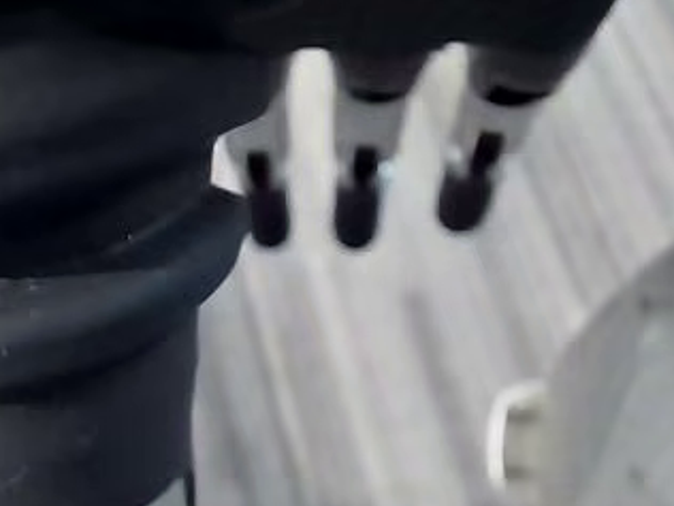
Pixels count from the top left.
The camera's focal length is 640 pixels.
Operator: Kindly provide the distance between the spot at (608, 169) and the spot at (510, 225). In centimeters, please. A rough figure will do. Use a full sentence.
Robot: The 3D distance between the spot at (608, 169) and the spot at (510, 225) comes to 8 cm.
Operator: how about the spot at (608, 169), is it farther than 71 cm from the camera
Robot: No.
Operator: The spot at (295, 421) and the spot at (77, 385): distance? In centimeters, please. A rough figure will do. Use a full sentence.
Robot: The actual distance between the spot at (295, 421) and the spot at (77, 385) is close to 54 cm.
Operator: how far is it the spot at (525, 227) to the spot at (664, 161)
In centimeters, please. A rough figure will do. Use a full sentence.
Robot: The Euclidean distance from the spot at (525, 227) to the spot at (664, 161) measures 11 cm.
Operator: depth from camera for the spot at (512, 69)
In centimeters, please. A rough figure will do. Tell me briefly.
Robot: The spot at (512, 69) is at a depth of 14 cm.
